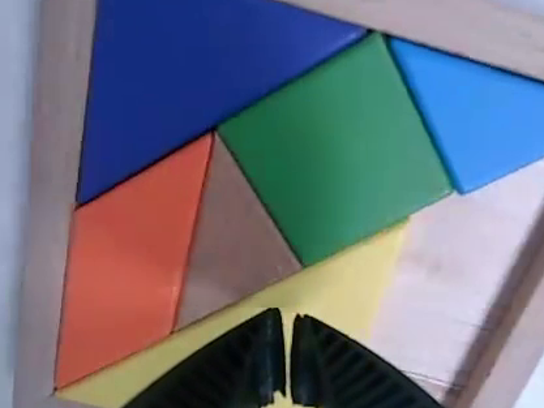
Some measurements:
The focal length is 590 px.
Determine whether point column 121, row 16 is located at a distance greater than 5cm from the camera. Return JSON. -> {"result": true}
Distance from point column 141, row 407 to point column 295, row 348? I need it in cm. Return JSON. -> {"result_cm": 3.8}
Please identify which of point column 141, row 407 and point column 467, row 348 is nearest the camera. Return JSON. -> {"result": "point column 141, row 407"}
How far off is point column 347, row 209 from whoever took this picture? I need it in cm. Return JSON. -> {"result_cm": 12.8}
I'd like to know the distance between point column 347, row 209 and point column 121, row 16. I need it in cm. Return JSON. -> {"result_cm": 6.0}
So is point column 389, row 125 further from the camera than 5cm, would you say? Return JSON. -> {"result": true}
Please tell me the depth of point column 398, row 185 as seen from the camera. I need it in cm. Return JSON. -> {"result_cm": 12.5}
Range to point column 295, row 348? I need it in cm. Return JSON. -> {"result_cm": 12.4}
